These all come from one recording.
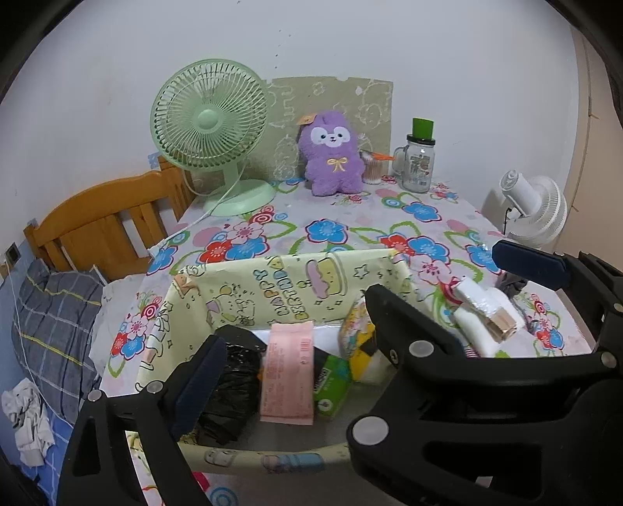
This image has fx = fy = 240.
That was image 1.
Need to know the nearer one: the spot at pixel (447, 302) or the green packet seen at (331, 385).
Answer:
green packet seen at (331, 385)
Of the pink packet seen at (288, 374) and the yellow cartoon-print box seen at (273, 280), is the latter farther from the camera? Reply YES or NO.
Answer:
YES
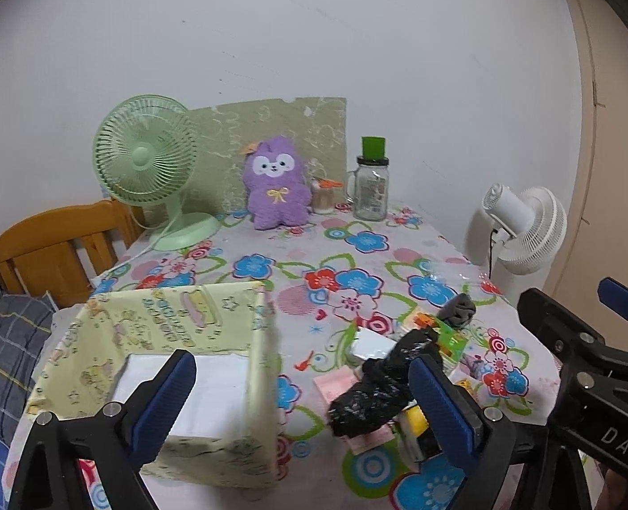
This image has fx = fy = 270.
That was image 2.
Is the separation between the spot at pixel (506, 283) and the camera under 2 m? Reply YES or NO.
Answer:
YES
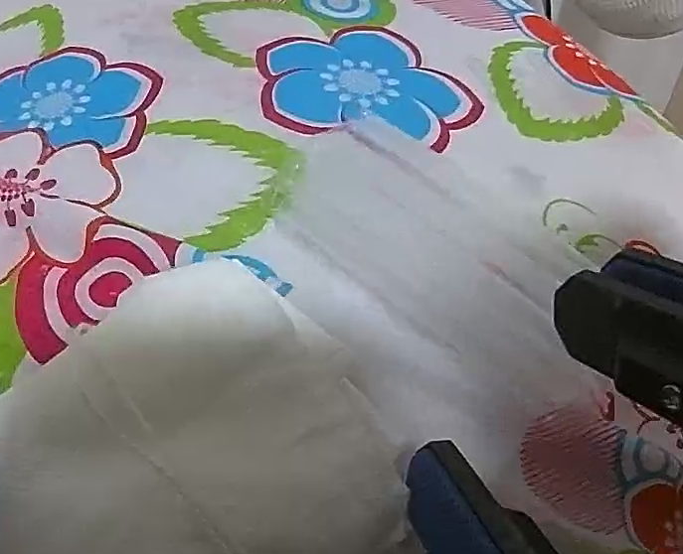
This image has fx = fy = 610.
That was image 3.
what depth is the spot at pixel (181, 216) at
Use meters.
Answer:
0.169
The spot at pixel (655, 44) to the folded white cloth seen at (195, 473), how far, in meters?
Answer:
1.195
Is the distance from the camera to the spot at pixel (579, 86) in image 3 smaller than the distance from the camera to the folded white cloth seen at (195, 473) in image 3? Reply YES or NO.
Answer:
NO
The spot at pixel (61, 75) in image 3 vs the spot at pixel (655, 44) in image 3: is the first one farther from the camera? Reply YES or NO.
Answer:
NO
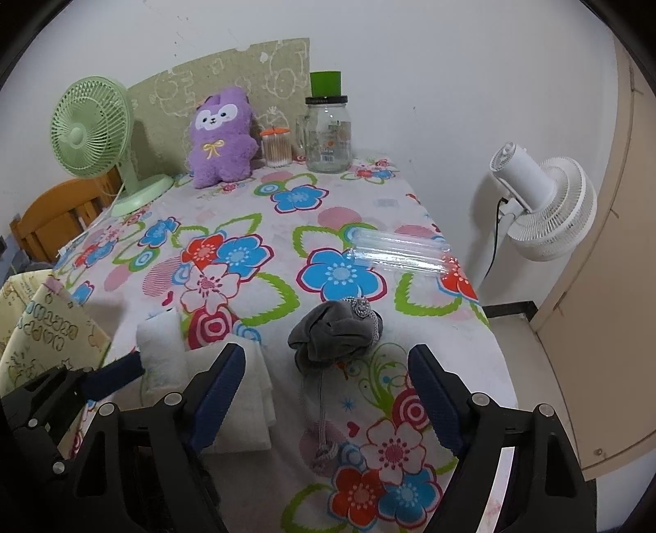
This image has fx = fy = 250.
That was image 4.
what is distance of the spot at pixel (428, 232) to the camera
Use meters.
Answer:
0.279
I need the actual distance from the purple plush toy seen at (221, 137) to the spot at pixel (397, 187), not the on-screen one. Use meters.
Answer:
0.324
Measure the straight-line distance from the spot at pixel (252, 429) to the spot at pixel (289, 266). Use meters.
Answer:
0.156
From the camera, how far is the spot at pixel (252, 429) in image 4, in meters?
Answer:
0.121
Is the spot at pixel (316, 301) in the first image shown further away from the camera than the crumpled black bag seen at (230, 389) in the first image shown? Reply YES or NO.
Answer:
YES
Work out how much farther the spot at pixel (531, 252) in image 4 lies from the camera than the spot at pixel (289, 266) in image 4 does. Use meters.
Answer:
0.185
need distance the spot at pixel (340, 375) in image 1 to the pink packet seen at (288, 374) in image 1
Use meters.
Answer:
0.041
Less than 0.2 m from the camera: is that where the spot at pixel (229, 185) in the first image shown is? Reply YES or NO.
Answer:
NO
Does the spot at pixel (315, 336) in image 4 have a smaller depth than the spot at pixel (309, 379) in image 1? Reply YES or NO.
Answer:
YES
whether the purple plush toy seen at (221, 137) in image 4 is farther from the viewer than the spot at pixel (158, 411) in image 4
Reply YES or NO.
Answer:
YES
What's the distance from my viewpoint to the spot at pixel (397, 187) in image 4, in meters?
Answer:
0.369
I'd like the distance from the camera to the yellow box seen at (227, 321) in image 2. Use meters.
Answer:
0.245
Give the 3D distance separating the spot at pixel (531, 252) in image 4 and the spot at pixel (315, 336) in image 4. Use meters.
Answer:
0.560
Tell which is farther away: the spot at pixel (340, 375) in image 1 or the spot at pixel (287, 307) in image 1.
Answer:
spot at pixel (287, 307) in image 1
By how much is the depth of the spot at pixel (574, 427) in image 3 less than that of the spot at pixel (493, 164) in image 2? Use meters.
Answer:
0.581
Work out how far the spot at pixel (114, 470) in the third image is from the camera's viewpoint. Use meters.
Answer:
0.104
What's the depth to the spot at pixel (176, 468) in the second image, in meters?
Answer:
0.123
